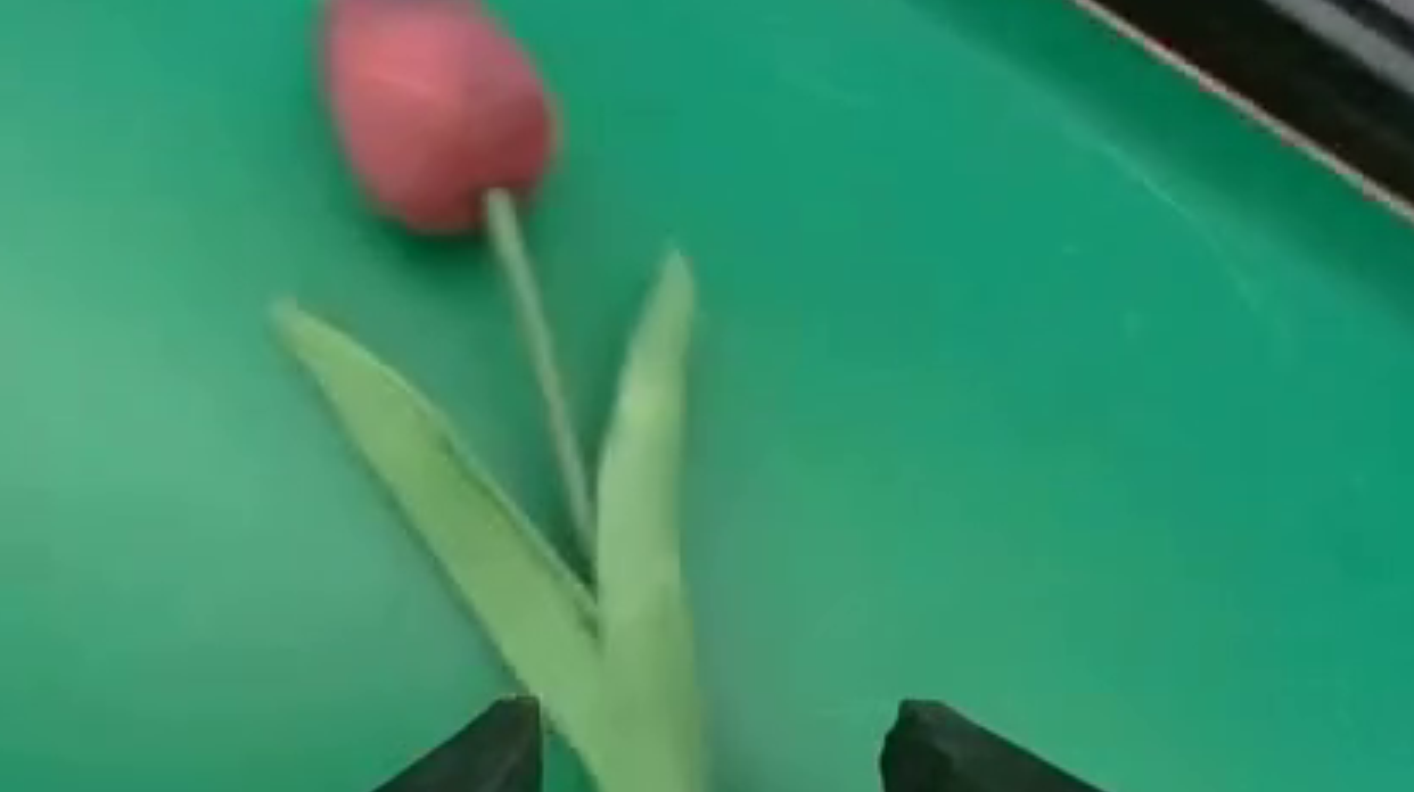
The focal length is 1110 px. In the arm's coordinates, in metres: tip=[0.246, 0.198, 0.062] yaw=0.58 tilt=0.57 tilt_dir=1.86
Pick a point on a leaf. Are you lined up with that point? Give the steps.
Leaf: pixel (650, 759)
Where the gripper would land: (579, 756)
Gap right in the image ≈ 0.010 m
Gap up in the image ≈ -0.001 m
Image right, in the arm's axes = (cos(yaw), sin(yaw)) = (cos(0.58), sin(0.58)) = (0.836, 0.548)
Image up, in the arm's axes = (-sin(yaw), cos(yaw)) = (-0.548, 0.836)
Move = gap right × image right + gap up × image up = 0.010 × (0.836, 0.548) + (-0.001) × (-0.548, 0.836) = (0.009, 0.005) m
Target = tip + move = (0.246, 0.198) + (0.009, 0.005) = (0.255, 0.203) m
Distance to move = √(0.009² + 0.005²) = 0.010 m
Lined up (within 0.02 m)? 0.010 < 0.02, so yes
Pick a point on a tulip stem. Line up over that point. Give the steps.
Tulip stem: pixel (507, 233)
Where the gripper would land: (579, 756)
Gap right in the image ≈ -0.012 m
Gap up in the image ≈ 0.082 m
Image right, in the arm's axes = (cos(yaw), sin(yaw)) = (cos(0.58), sin(0.58)) = (0.836, 0.548)
Image up, in the arm's axes = (-sin(yaw), cos(yaw)) = (-0.548, 0.836)
Move = gap right × image right + gap up × image up = -0.012 × (0.836, 0.548) + 0.082 × (-0.548, 0.836) = (-0.055, 0.062) m
Target = tip + move = (0.246, 0.198) + (-0.055, 0.062) = (0.191, 0.260) m
Distance to move = √((-0.055)² + 0.062²) = 0.083 m
Lined up before moving (within 0.02 m)? 0.083 ≥ 0.02, so no
